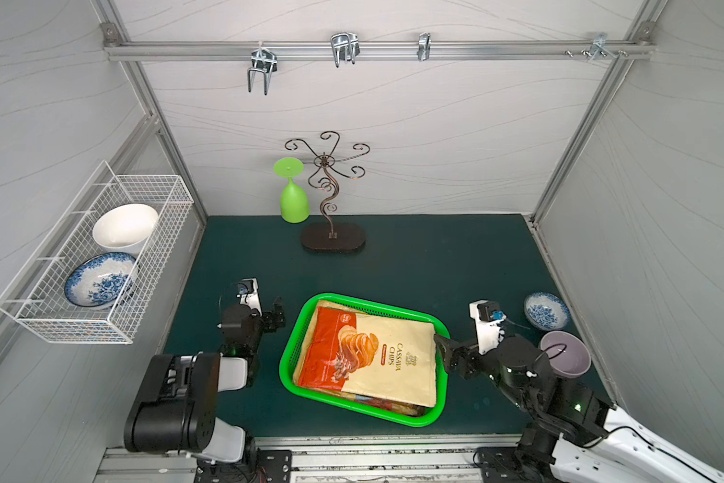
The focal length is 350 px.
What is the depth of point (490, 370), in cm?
61.8
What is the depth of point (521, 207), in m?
1.263
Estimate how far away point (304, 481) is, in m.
0.740
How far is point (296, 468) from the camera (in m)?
0.763
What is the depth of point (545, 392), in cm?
54.5
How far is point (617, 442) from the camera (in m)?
0.488
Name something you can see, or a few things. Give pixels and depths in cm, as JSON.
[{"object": "brown Kettle chips bag", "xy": [396, 407], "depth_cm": 78.8}, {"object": "aluminium base rail", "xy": [388, 476], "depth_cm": 74.3}, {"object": "dark metal ornament stand", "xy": [317, 237], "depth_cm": 117.1}, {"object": "small blue patterned bowl", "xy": [547, 311], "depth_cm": 99.3}, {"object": "green plastic wine glass", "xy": [297, 211], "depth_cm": 98.8}]
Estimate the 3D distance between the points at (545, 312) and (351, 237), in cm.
62.1
